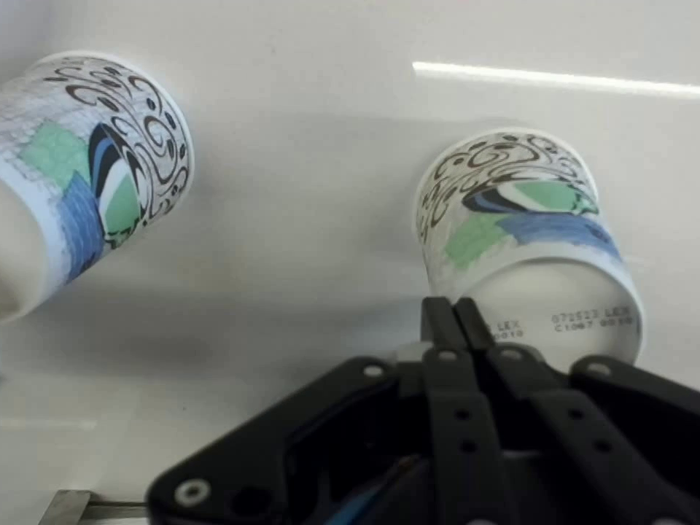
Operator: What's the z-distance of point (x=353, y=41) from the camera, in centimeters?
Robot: 23.9 cm
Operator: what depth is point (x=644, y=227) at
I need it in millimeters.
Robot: 283 mm
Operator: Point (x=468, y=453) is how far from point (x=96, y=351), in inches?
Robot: 11.3 in
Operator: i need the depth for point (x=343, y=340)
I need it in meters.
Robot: 0.315 m
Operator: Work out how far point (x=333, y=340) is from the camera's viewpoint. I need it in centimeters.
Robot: 31.5 cm
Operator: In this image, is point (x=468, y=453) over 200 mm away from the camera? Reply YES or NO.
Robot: NO
